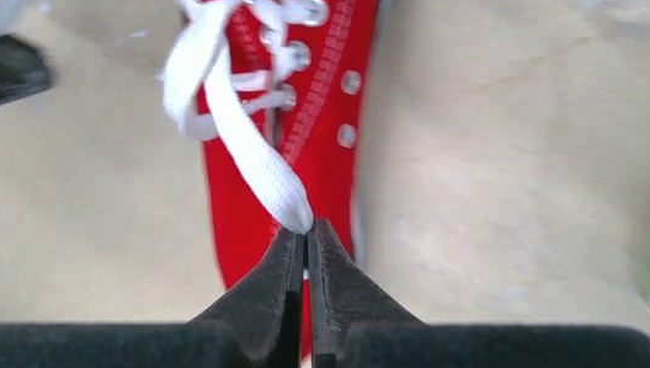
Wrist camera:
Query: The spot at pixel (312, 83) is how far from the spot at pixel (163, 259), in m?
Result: roughly 0.153 meters
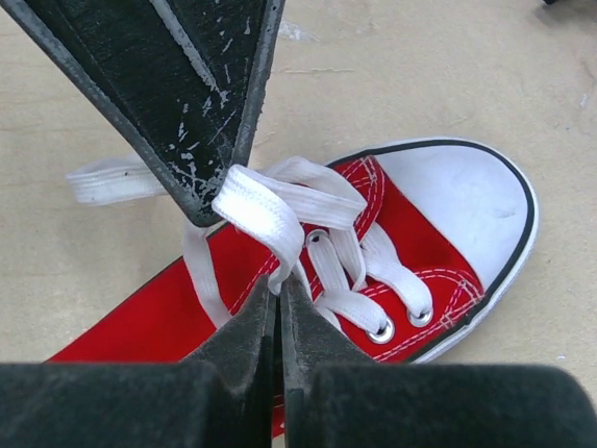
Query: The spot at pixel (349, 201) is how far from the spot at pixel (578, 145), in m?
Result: roughly 0.151 meters
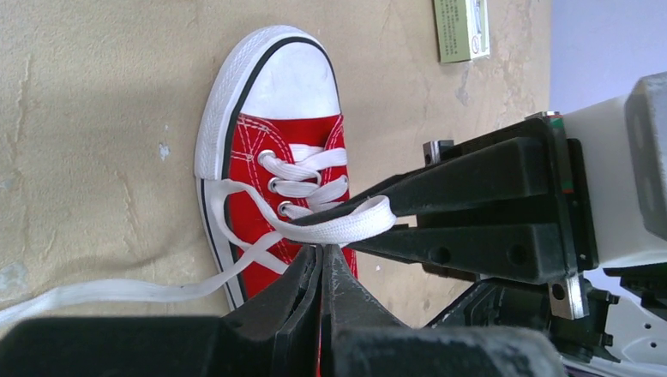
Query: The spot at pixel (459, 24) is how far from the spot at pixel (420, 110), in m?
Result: roughly 0.089 meters
